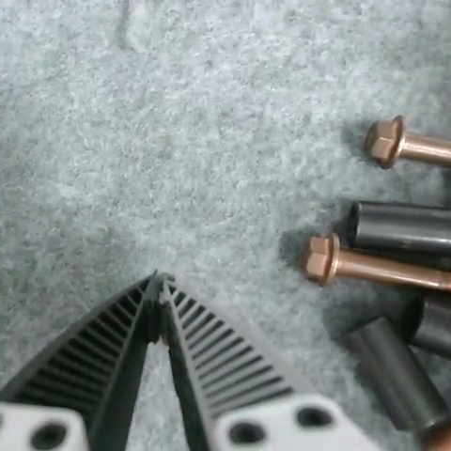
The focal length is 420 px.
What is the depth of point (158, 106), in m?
0.199
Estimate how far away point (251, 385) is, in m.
0.084
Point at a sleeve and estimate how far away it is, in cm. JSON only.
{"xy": [408, 227], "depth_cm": 15.0}
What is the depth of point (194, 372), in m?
0.090
